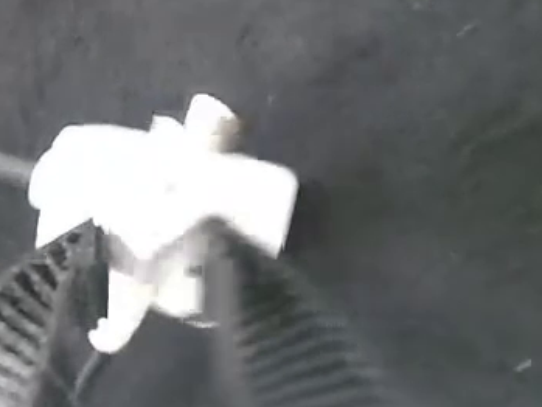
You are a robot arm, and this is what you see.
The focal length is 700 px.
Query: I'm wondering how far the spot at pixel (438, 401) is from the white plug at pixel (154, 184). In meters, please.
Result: 0.067 meters
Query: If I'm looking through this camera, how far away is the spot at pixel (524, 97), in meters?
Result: 0.128 meters
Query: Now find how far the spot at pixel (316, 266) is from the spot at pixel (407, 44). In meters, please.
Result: 0.047 meters
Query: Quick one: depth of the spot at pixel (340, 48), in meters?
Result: 0.138 meters
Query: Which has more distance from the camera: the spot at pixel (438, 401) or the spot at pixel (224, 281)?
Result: the spot at pixel (438, 401)
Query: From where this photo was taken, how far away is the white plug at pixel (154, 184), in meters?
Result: 0.128 meters
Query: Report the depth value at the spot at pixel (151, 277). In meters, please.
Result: 0.126 meters
